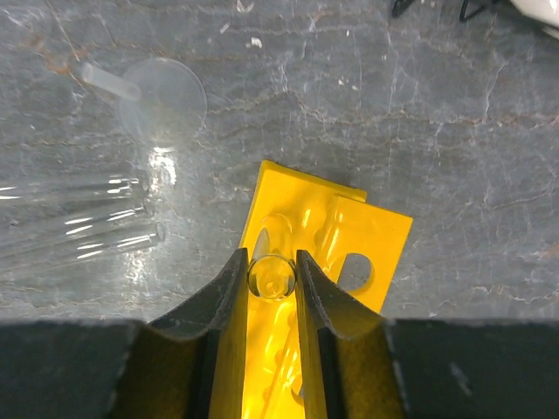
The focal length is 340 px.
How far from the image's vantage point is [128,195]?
24.6 centimetres

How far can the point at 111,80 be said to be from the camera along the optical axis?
23.4cm

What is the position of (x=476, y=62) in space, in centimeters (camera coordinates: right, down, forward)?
(14.0, -10.4, 23.8)

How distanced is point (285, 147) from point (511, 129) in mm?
165

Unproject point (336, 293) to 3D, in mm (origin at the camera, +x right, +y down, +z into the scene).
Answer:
(17, 23, 96)

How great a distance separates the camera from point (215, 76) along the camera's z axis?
236mm

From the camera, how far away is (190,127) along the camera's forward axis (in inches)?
9.46

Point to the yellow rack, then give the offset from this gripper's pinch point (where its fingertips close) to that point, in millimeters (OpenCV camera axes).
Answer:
[371, 234], offset (56, -7, 49)

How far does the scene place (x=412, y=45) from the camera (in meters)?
0.236

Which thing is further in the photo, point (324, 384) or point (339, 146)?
point (339, 146)

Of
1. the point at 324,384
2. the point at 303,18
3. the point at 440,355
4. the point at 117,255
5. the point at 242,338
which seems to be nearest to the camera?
the point at 440,355

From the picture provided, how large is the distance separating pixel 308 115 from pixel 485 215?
5.99 inches

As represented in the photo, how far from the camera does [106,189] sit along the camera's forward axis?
24.5cm

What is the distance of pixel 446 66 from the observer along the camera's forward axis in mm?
238

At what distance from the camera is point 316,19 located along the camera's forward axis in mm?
232

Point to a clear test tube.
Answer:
(272, 272)

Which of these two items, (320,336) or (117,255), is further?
(117,255)

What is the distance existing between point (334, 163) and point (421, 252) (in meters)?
0.095

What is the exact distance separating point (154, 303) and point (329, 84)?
0.678 ft
